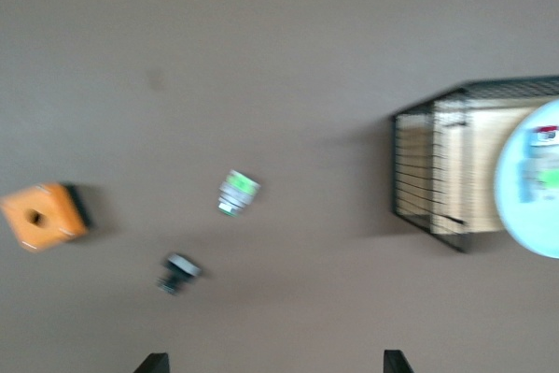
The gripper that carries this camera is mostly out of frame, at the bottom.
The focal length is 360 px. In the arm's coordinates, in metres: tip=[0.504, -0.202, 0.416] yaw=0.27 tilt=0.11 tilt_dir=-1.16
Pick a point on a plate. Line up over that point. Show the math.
Plate: at (554, 225)
Where the gripper would land: (290, 208)
Error right in the picture ≈ 0.317 m
Error up in the picture ≈ -0.002 m
Picture right, in the arm's axes = (cos(yaw), sin(yaw)) = (cos(0.27), sin(0.27)) = (0.964, 0.267)
Picture up, in the arm's axes = (-sin(yaw), cos(yaw)) = (-0.267, 0.964)
Move = error right × picture right + error up × picture up = 0.317 × (0.964, 0.267) + (-0.002) × (-0.267, 0.964) = (0.306, 0.083) m
Goal = tip + move = (0.504, -0.202) + (0.306, 0.083) = (0.810, -0.119) m
Distance to move = √(0.306² + 0.083²) = 0.317 m
Lined up before the move (within 0.02 m)? 0.317 ≥ 0.02, so no
